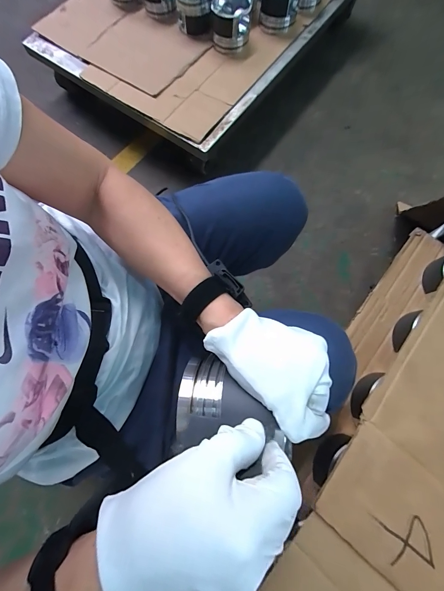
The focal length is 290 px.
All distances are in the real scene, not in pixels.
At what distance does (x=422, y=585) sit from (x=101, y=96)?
1.135m

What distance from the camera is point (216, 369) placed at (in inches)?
12.14

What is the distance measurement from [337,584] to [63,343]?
39.3 cm

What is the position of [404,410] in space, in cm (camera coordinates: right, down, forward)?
(22.9, 14.3, 38.8)

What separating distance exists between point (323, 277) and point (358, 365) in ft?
1.269

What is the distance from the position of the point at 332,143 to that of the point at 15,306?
1062mm

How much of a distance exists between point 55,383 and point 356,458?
0.349 metres

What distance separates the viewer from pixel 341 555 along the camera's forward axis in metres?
0.352

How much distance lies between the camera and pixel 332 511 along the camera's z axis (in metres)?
0.358

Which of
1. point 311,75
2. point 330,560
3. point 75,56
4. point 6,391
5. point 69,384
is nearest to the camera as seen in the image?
point 6,391

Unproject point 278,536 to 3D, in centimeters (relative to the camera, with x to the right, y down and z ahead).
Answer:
(3.4, 14.6, 19.0)

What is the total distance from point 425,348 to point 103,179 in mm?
463

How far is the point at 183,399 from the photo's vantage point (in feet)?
1.002

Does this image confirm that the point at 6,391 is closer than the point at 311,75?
Yes

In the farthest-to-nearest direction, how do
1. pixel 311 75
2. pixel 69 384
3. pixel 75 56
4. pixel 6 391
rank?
pixel 311 75 > pixel 75 56 > pixel 69 384 > pixel 6 391

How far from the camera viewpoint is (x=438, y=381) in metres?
0.405

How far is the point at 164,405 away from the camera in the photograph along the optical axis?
38.4cm

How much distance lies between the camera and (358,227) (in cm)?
87.5

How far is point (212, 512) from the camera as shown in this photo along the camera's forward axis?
188 millimetres

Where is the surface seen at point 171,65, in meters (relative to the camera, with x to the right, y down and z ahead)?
(-0.152, -0.685, 0.792)

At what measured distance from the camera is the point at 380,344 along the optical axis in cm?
52.1

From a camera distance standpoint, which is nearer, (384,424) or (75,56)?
(384,424)

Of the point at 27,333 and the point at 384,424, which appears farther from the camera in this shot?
the point at 384,424
